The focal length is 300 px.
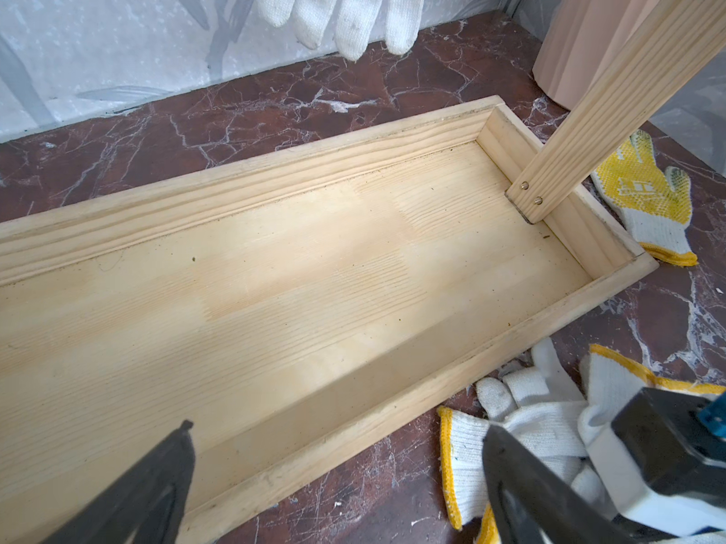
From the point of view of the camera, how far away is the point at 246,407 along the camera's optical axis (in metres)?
0.221

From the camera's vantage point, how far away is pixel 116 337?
0.730 ft

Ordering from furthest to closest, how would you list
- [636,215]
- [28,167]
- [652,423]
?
[636,215], [28,167], [652,423]

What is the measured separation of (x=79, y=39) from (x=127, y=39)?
45 mm

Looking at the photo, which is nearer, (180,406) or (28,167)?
(180,406)

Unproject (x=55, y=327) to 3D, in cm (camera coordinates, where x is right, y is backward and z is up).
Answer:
(-23.9, -21.6, -4.1)

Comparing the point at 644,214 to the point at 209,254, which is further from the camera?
the point at 644,214

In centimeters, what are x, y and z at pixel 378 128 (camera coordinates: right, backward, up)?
(1.4, -31.6, 13.8)

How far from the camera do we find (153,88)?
36.7cm

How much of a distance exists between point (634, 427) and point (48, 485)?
0.325 meters

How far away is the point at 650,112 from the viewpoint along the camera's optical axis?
0.839ft

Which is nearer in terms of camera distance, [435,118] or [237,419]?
[237,419]

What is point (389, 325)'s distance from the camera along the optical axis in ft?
0.895

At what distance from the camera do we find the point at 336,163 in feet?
1.015

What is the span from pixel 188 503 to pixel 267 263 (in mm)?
174

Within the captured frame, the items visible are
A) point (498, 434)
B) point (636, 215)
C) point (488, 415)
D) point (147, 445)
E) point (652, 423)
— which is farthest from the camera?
point (636, 215)

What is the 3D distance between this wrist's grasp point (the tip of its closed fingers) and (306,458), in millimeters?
97

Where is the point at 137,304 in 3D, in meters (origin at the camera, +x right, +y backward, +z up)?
(-0.187, -0.236, -0.025)

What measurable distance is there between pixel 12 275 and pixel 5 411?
0.098 meters

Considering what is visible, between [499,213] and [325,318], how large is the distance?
0.232 meters

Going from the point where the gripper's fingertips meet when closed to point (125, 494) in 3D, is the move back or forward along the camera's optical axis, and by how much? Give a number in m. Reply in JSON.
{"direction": "back", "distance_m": 0.030}

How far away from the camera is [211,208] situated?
270mm

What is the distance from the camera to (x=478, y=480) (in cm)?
22.7

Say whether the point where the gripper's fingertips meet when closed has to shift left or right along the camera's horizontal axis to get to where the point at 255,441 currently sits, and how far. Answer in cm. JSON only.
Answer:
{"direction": "left", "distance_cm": 6.9}

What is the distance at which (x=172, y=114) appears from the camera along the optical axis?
0.341 m

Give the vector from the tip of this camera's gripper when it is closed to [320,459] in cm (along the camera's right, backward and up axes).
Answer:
(-1.7, -8.1, -5.2)

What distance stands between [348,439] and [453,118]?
0.323m
